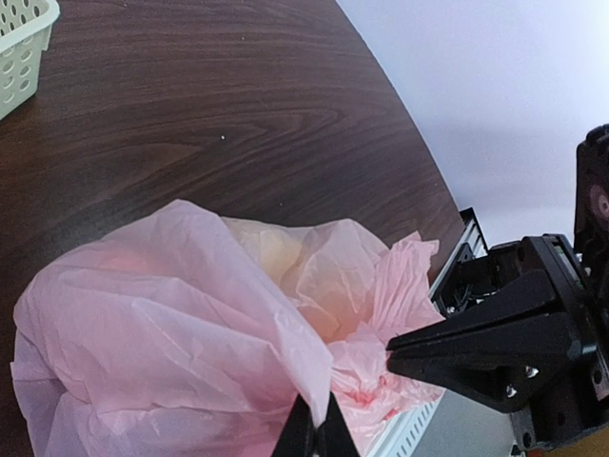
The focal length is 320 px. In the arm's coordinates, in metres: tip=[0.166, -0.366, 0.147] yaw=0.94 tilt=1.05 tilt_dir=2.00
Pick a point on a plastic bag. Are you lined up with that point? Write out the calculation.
Plastic bag: pixel (174, 335)
Spot straight below the gripper: (285, 400)
Error right in the image ≈ -0.036 m
Error up in the image ≈ 0.021 m
Image right, in the arm's axes = (cos(yaw), sin(yaw)) = (cos(0.94), sin(0.94)) = (0.590, 0.808)
Image up, in the arm's axes = (-sin(yaw), cos(yaw)) = (-0.808, 0.590)
Move = error right × image right + error up × image up = -0.036 × (0.590, 0.808) + 0.021 × (-0.808, 0.590) = (-0.038, -0.017) m
Goal = tip + move = (0.166, -0.366) + (-0.038, -0.017) = (0.128, -0.383) m
Length of the move = √((-0.038)² + (-0.017)²) = 0.042 m
Lined up (within 0.02 m)? 0.042 ≥ 0.02, so no
